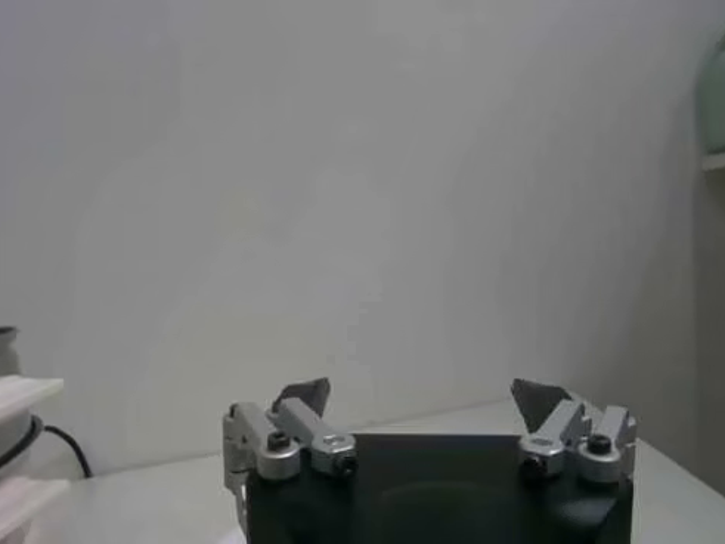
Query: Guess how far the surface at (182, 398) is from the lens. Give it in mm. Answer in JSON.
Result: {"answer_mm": 620}
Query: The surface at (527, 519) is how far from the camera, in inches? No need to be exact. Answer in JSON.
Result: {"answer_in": 5}
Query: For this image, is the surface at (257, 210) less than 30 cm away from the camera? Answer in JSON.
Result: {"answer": false}
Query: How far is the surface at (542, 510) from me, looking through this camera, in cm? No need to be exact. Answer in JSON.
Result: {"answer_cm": 12}
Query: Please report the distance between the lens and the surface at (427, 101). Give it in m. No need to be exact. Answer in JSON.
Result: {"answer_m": 0.60}
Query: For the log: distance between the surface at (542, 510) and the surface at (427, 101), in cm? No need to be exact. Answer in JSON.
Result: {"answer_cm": 56}
